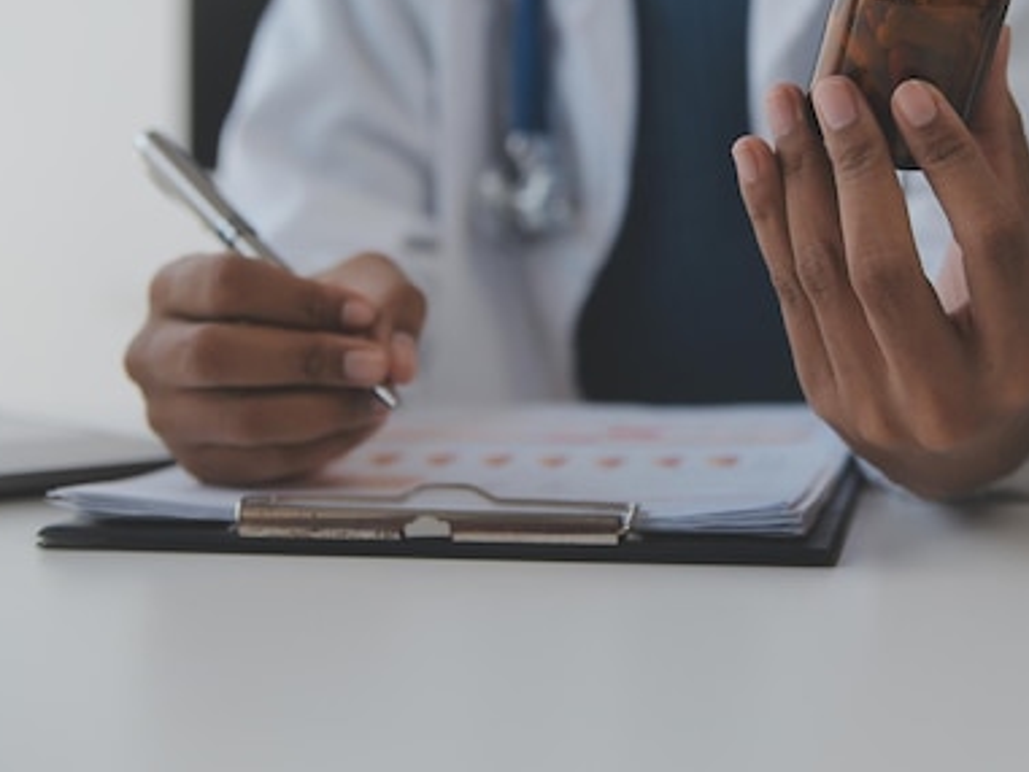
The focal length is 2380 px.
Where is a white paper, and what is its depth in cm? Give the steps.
Location: (555, 465)
Opposite edges: (52, 492), (846, 454)
Apparent span = sqrt((846 - 52)^2 + (492 - 454)^2) = 795 px
Actual span ≈ 24.9 cm
Distance from the camera = focal length * actual span / apparent span = 2380 * 24.9 / 795 = 74.5 cm
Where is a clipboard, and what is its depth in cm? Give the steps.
Location: (468, 527)
Opposite edges: (39, 535), (849, 527)
Apparent span = sqrt((849 - 39)^2 + (535 - 527)^2) = 810 px
Actual span ≈ 22.5 cm
Distance from the camera = focal length * actual span / apparent span = 2380 * 22.5 / 810 = 66.1 cm
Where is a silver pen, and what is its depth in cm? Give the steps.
Location: (212, 209)
Opposite edges: (141, 133), (395, 406)
Apparent span = sqrt((395 - 141)^2 + (406 - 133)^2) = 373 px
Actual span ≈ 11.9 cm
Distance from the camera = focal length * actual span / apparent span = 2380 * 11.9 / 373 = 75.9 cm
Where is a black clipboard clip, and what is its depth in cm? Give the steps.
Location: (433, 516)
Opposite edges: (236, 514), (633, 522)
Apparent span = sqrt((633 - 236)^2 + (522 - 514)^2) = 397 px
Actual span ≈ 11.1 cm
Distance from the camera = focal length * actual span / apparent span = 2380 * 11.1 / 397 = 66.5 cm
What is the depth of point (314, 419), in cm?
71.8
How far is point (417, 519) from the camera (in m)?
0.662
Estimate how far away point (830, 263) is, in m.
0.642
